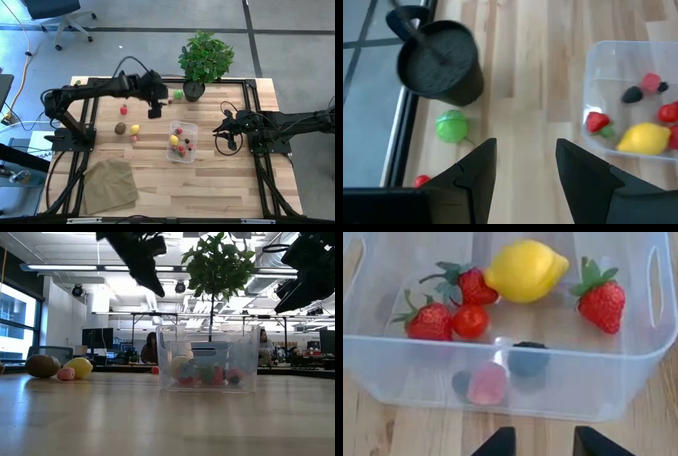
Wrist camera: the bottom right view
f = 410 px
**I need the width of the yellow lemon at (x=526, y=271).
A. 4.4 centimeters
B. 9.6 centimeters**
A

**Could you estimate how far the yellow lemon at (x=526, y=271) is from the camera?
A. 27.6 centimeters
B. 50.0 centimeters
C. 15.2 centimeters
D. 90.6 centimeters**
A

